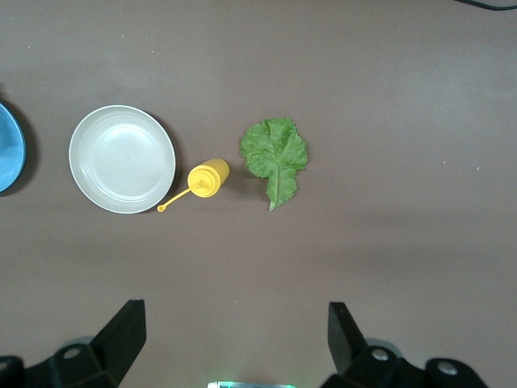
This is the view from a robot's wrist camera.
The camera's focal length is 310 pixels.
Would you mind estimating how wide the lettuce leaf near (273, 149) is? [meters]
0.107 meters
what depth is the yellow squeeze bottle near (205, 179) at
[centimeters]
44.0 centimeters
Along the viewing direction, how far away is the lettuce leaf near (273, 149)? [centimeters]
56.6 centimeters
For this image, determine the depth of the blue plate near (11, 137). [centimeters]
57.5 centimeters
